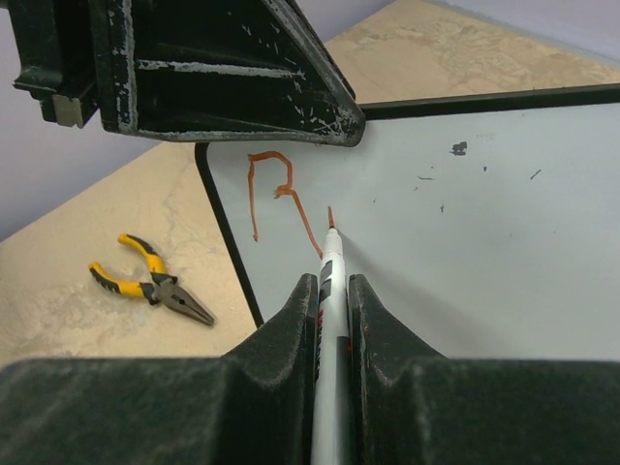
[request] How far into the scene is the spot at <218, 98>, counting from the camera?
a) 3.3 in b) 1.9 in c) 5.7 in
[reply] c
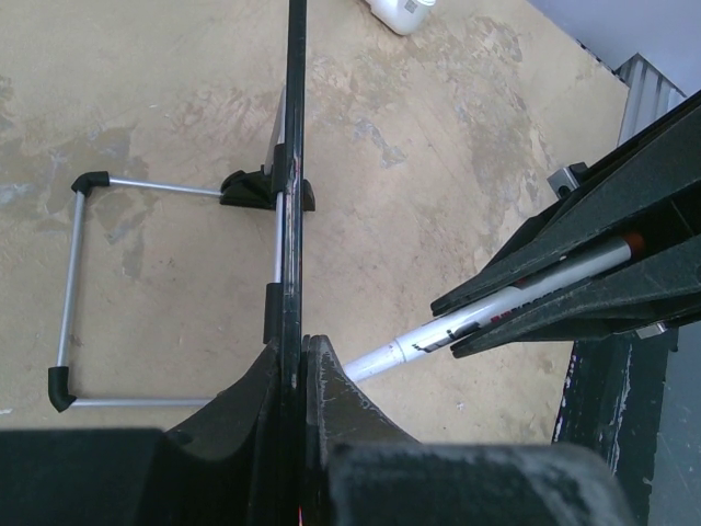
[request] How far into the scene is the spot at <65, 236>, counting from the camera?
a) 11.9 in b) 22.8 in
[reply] a
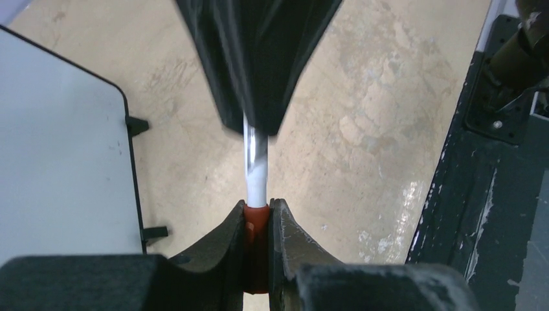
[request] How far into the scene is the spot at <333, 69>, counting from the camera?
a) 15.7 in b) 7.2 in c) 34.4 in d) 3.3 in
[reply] a
